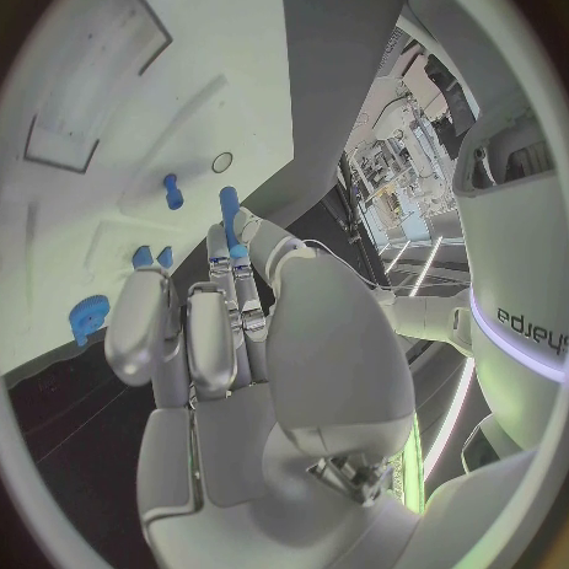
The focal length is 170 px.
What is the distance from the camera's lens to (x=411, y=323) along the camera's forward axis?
0.354 m

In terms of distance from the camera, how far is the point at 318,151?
26.3cm

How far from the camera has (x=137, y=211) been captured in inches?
4.05

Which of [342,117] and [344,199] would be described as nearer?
[342,117]

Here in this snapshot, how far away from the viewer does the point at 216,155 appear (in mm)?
125

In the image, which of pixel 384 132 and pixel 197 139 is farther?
pixel 384 132

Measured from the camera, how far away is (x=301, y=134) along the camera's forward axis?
186mm

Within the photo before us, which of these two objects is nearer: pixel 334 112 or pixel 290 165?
pixel 334 112

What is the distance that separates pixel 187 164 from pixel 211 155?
23 mm

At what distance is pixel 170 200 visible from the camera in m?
0.102

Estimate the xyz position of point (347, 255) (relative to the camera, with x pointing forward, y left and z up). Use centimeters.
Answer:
(67.2, -26.6, 10.0)

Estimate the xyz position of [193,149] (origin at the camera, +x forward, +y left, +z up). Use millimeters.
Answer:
(102, 71, 85)

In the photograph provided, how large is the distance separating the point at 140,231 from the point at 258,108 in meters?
0.144

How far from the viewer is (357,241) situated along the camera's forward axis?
0.672 meters

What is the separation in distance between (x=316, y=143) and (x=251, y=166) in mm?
127

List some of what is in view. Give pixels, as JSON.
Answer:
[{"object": "blue peg", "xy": [227, 210]}]

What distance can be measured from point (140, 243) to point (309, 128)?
0.233 metres

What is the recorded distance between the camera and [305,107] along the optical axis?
5.60 inches
